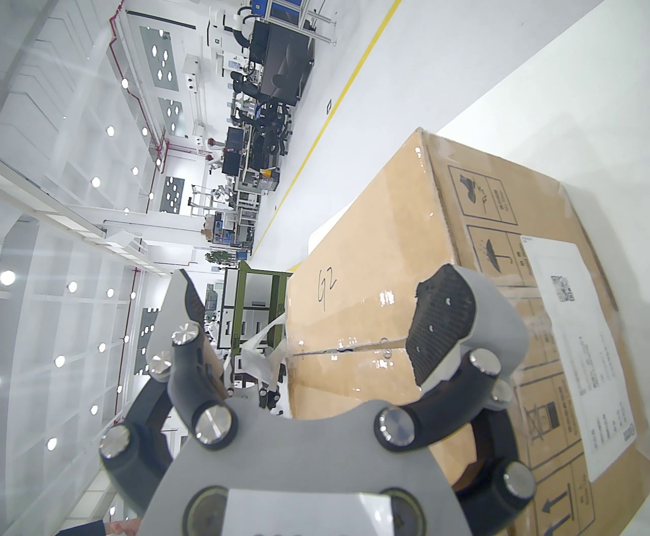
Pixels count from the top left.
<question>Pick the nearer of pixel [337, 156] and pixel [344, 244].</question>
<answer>pixel [344, 244]</answer>
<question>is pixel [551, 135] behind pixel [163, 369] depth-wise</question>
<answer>yes</answer>
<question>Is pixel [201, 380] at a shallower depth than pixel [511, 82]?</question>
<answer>yes</answer>
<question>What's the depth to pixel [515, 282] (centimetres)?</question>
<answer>approx. 12.0 cm</answer>
